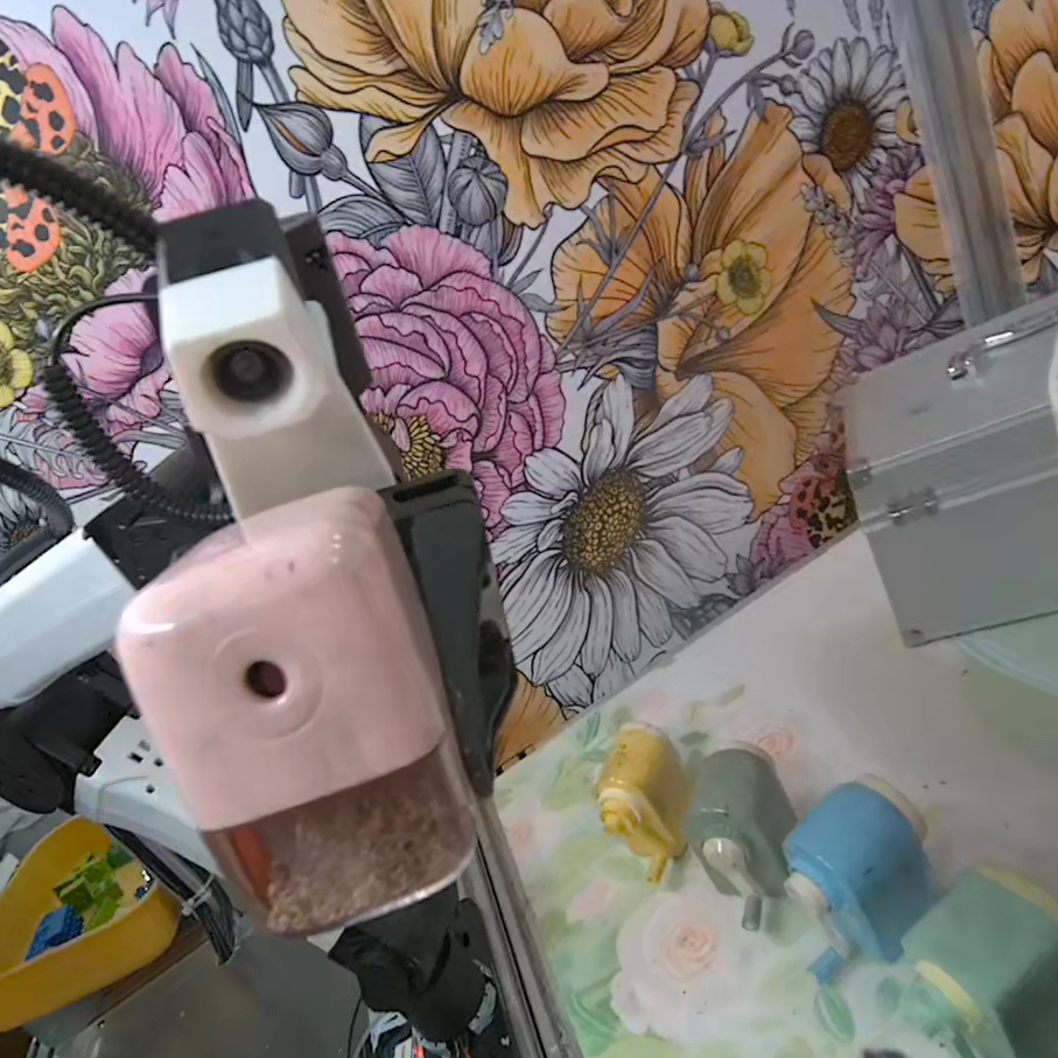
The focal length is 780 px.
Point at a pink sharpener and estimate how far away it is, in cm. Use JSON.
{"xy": [275, 650], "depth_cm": 14.7}
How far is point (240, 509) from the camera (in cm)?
22.4
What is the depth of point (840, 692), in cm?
64.2
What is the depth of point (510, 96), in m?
0.656
